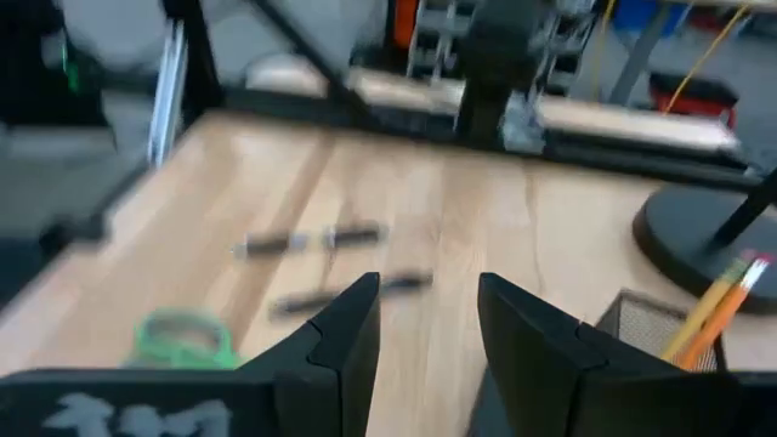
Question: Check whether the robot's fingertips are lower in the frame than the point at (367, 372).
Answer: No

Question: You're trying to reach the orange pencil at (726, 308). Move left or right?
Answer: Right

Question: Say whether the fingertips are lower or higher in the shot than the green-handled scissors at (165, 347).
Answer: Higher

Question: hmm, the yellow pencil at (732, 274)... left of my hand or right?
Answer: Right

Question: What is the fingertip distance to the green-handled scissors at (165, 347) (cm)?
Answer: 25.8 centimetres

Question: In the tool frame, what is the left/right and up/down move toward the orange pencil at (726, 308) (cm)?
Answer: Right by 16.9 centimetres / down by 6.2 centimetres

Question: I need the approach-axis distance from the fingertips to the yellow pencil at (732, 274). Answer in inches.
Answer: 3.6 inches

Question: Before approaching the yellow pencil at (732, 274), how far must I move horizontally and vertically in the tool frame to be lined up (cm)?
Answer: Right by 17.4 centimetres / down by 4.6 centimetres

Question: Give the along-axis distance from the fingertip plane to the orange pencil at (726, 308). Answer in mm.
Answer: 82 millimetres

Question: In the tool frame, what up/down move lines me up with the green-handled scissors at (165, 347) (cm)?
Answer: Down by 13.1 centimetres

